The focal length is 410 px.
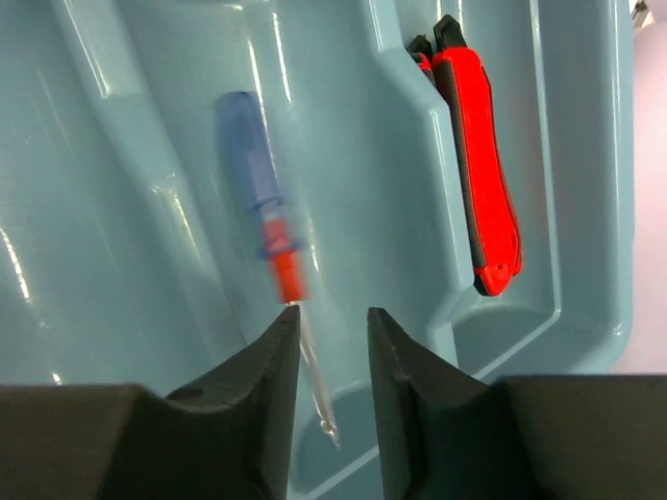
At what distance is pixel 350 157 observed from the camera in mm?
213

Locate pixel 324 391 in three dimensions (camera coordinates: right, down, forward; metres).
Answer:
(-0.008, 0.082, 0.244)

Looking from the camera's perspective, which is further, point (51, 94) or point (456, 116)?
point (456, 116)

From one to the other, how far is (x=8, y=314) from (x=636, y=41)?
0.573 m

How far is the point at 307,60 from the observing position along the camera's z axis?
20.0 cm

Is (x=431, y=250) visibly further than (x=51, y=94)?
Yes

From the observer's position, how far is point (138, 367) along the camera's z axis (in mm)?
184

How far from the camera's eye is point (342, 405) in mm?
248

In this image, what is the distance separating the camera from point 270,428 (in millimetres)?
92

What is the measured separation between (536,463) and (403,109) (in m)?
0.174

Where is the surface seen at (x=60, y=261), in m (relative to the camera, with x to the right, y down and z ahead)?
(-0.113, 0.004, 0.165)

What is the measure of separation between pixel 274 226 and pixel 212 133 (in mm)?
51

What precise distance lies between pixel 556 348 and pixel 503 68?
0.608 ft

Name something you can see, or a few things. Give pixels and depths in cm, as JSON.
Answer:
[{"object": "blue screwdriver", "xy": [250, 177], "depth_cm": 19.0}]

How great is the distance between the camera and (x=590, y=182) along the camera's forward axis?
24.9 cm

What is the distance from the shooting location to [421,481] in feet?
0.229

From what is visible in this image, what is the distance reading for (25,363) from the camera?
0.166 metres

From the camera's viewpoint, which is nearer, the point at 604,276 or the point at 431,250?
the point at 431,250
